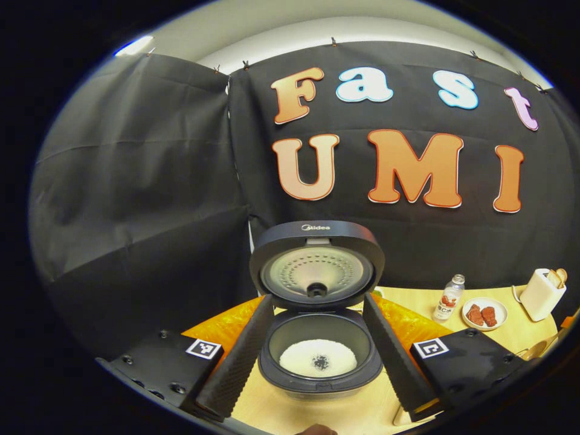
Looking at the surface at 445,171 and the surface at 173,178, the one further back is the surface at 173,178.
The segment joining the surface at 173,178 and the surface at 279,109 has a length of 60 centimeters.
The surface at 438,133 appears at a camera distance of 46 centimeters.
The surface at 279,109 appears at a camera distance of 80 centimeters.
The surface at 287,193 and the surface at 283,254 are 65 centimeters apart.
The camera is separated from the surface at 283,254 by 29 centimeters.
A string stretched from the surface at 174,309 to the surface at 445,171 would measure 121 centimeters.
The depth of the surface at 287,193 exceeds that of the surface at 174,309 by 29 centimeters.
